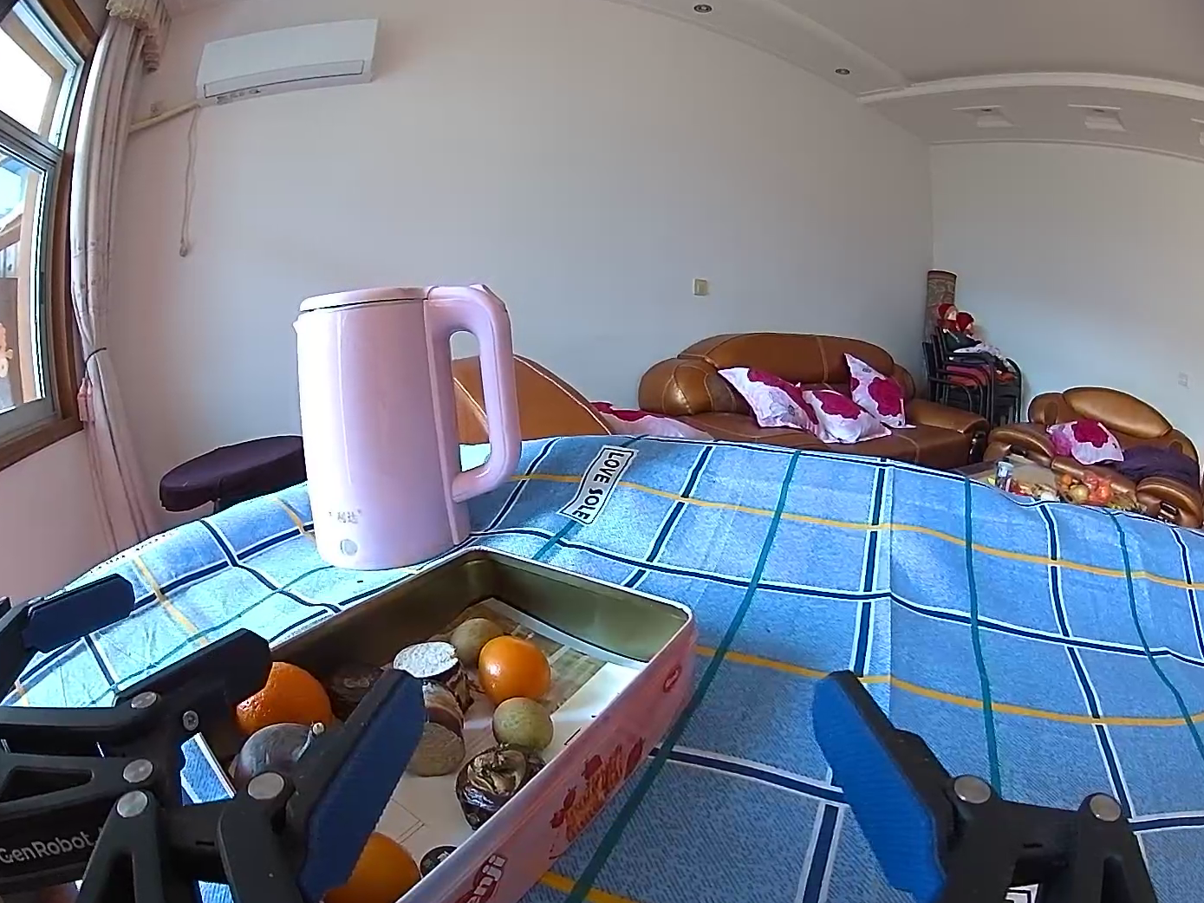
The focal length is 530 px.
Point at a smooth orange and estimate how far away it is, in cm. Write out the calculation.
Location: (515, 667)
Edge pixels: (478, 673), (549, 663)
Apparent size = √((549 − 478)² + (673 − 663)²) = 72 px
Real size ≈ 3.4 cm
Distance from the camera = focal length × real size / apparent size = 530 × 3.4 / 72 = 25.0 cm
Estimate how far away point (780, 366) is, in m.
2.658
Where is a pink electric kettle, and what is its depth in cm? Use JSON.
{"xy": [390, 491], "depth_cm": 38.0}
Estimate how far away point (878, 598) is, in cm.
30.9
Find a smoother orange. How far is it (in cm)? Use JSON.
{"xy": [385, 871], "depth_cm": 13.4}
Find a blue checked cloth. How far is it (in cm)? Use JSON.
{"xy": [1064, 652], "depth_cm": 24.2}
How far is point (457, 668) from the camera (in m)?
0.235
